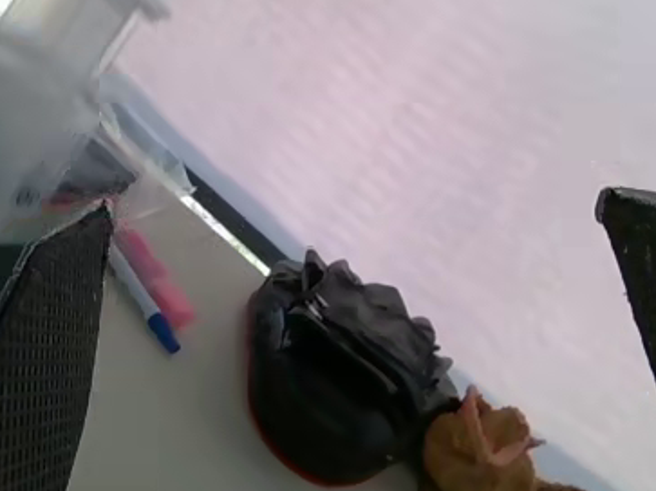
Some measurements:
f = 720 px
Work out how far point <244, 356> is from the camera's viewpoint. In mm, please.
616 mm.
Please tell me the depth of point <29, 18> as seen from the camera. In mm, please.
176 mm.
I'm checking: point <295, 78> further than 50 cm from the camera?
Yes.
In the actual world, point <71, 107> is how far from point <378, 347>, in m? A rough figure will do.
0.38 m.
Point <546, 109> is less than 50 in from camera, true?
Yes.
